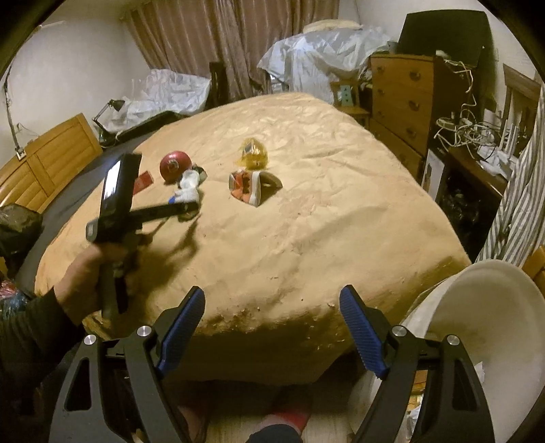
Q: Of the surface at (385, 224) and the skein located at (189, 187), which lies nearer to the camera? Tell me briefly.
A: Going with the surface at (385, 224).
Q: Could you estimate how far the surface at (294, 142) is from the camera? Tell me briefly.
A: 47.5 centimeters, roughly.
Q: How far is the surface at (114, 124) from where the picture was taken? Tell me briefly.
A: Roughly 142.2 centimeters.
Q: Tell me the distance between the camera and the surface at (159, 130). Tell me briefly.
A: That's 119.8 centimeters.
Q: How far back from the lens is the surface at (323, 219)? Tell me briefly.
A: 25.9 centimeters, roughly.
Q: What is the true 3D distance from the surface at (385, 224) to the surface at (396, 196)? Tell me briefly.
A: The distance is about 6.4 centimeters.
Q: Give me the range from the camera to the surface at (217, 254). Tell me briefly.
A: I'd say 26.1 centimeters.
